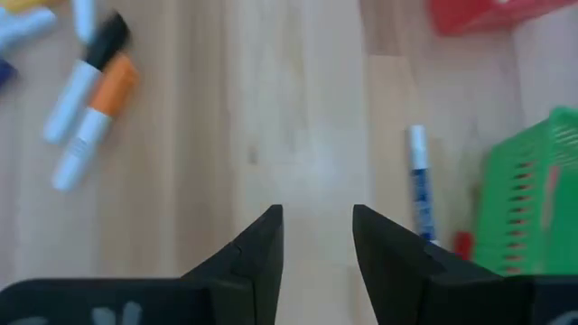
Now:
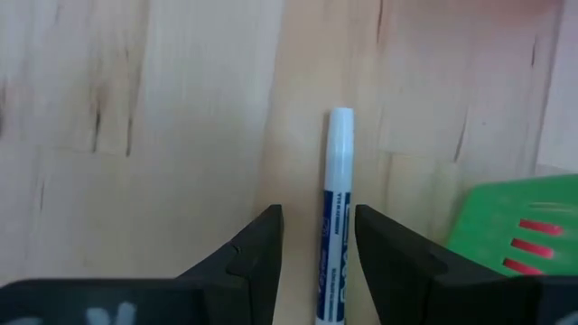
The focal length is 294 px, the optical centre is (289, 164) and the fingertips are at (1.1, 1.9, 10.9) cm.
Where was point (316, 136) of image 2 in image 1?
[401, 143]
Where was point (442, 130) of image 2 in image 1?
[464, 122]
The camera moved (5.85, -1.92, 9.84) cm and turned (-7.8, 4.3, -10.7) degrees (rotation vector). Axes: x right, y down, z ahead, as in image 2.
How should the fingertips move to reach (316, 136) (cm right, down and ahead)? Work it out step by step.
In image 1: (401, 143)
Lens distortion: small
Without the rotation = (401, 143) rotated by (7.8, -4.3, 10.7) degrees = (383, 123)
Disparity in x = 383 − 316 = 67 px
Pixels from centre = 383 − 289 = 94 px
Depth = (focal length × move right − pixels from centre × move ahead) ÷ disparity = (294 × 5.85 − 94 × 9.84) ÷ 67 = (1719.9 − 924.96) ÷ 67 = 794.94 ÷ 67 = 11.9 cm
Right of the camera = (x − centre x) × depth ÷ focal length = (316 − 289) × 11.9 ÷ 294 = 1.1 cm
Down from the camera = (y − centre y) × depth ÷ focal length = (136 − 164) × 11.9 ÷ 294 = -1.1 cm
From the fingertips = (right, down, depth) − fingertips = (1.1, -1.1, 11.9) − (1.1, 1.9, 10.9) = (0.0, -3.0, 1.0) cm
Between the fingers? no
